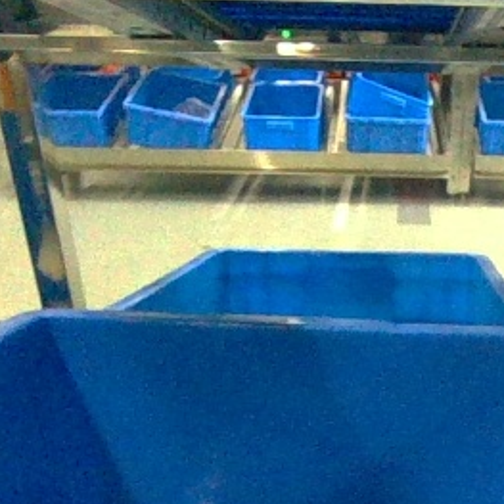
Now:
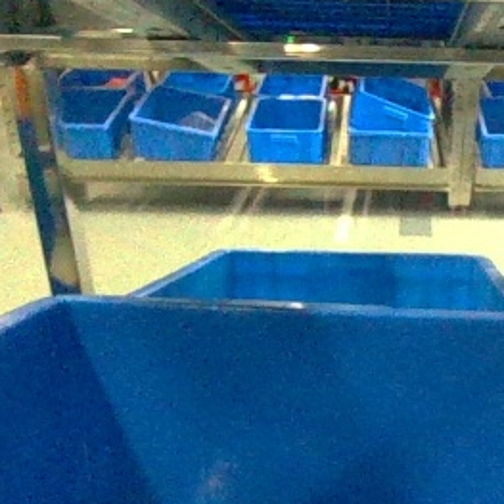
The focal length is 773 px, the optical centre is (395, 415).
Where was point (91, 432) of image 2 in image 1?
[75, 450]
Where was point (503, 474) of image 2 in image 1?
[503, 493]
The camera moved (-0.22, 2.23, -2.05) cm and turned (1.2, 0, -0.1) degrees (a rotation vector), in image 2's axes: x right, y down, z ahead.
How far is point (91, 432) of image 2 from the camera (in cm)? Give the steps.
Same point in image 1: (75, 450)
Lens distortion: small
Without the rotation = (75, 450) rotated by (-1.2, 0, 0.1) degrees = (75, 466)
Shift in y = 466 - 432 = 34 px
Pixels from centre = 466 - 415 = 51 px
Depth = (focal length * move down - pixels from centre * move ahead) / shift = (773 * 2.23 - 51 * (-2.05)) / 34 = (1723.79 - (-104.55)) / 34 = 1828.34 / 34 = 53.8 cm
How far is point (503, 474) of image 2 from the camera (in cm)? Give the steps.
Same point in image 1: (503, 493)
Lens distortion: small
Without the rotation = (503, 493) rotated by (-1.2, 0, 0.1) degrees = (503, 510)
Shift in y = 510 - 474 = 36 px
Pixels from centre = 510 - 415 = 95 px
Depth = (focal length * move down - pixels from centre * move ahead) / shift = (773 * 2.23 - 95 * (-2.05)) / 36 = (1723.79 - (-194.75)) / 36 = 1918.54 / 36 = 53.3 cm
